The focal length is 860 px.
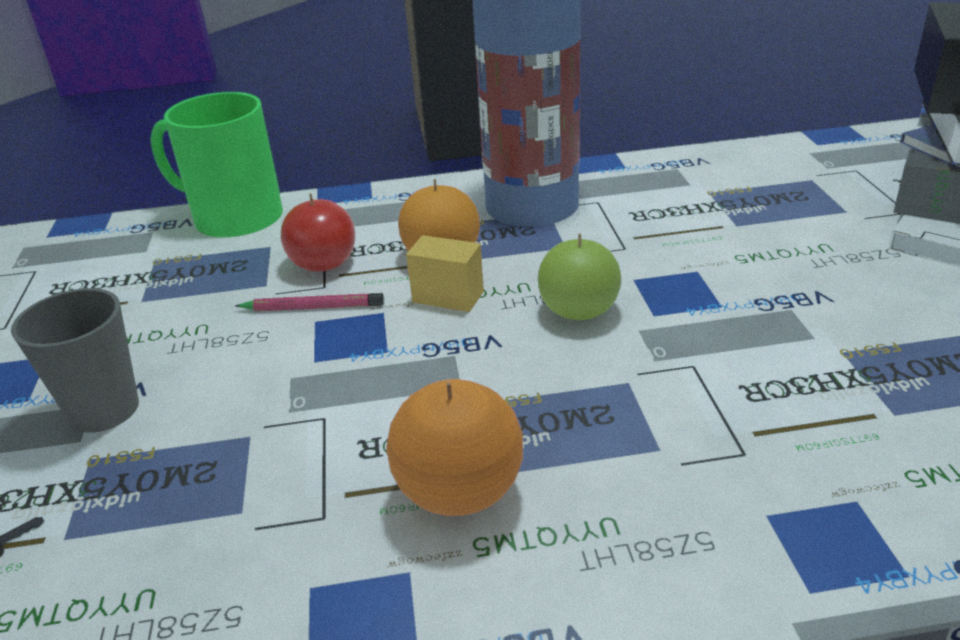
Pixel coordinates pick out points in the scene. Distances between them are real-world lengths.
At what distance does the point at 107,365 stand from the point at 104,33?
315.4cm

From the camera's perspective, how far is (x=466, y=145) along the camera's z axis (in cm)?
263.8

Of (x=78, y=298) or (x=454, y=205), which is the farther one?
(x=454, y=205)

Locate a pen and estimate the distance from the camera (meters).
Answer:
(314, 302), 0.676 meters

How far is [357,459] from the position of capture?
53.8cm

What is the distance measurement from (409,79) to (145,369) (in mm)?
2827

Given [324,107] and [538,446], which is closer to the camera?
[538,446]

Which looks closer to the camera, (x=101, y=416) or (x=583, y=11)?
(x=101, y=416)

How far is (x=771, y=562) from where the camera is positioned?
45.5 cm

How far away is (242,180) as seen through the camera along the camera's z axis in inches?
30.07

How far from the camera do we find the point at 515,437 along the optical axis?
0.472 m

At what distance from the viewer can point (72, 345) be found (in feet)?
1.723

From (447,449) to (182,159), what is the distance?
0.442 m

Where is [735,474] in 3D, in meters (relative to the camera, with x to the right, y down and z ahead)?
(0.152, 0.092, 0.509)

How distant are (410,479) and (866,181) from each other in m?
0.571

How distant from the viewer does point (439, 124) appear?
8.487 ft

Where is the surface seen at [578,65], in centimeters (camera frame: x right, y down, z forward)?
(8.3, -21.3, 71.8)

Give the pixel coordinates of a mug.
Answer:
[221, 163]

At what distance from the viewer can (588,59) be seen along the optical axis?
3.357 m
